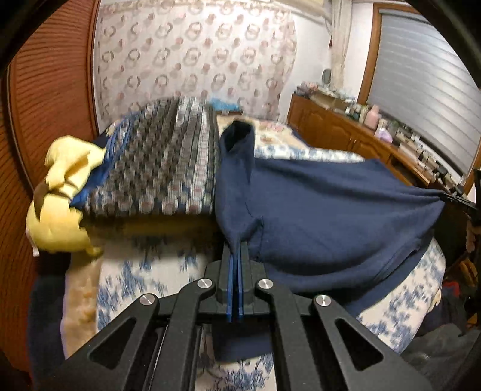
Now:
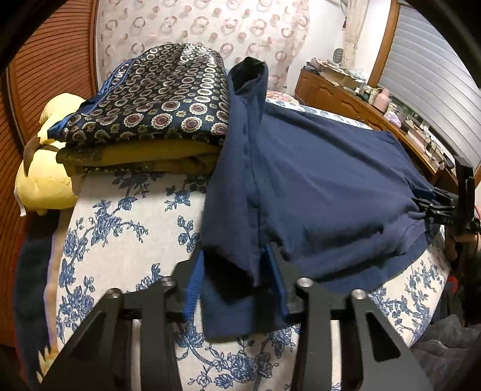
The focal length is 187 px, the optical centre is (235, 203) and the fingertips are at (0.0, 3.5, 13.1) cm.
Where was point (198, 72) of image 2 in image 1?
[193, 140]
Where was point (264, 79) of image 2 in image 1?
[250, 138]
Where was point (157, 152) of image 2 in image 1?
[168, 228]
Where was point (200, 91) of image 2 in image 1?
[197, 168]
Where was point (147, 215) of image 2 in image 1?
[164, 276]
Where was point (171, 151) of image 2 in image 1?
[178, 227]
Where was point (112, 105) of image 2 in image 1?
[122, 176]
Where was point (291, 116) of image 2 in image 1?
[279, 167]
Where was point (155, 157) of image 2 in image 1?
[166, 231]
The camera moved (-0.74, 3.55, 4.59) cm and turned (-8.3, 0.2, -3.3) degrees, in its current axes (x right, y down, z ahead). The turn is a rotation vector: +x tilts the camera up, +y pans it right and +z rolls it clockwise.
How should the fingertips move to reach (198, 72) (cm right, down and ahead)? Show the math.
Match in image 1: (193, 140)
Lens distortion: too large to triangulate
Depth ≈ 19.2 cm
Right of the camera ≈ -4.8 cm
Down from the camera ≈ -16.7 cm
From the fingertips = (right, down, depth) - fingertips = (-4.8, -16.7, 19.2) - (0.0, 3.5, 13.1) = (-4.8, -20.2, 6.1) cm
Between the fingers? no
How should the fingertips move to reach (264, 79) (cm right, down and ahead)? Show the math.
Match in image 1: (250, 138)
Lens distortion: too large to triangulate
Depth ≈ 18.6 cm
Right of the camera ≈ 3.4 cm
Down from the camera ≈ -14.8 cm
From the fingertips = (right, down, depth) - fingertips = (3.4, -14.8, 18.6) - (0.0, 3.5, 13.1) = (3.4, -18.3, 5.5) cm
Between the fingers? no
